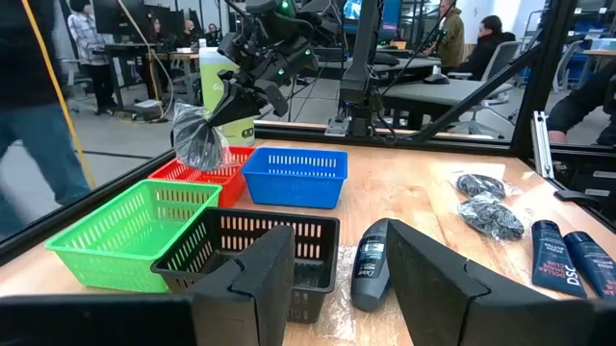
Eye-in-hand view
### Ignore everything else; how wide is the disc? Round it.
About 7cm.

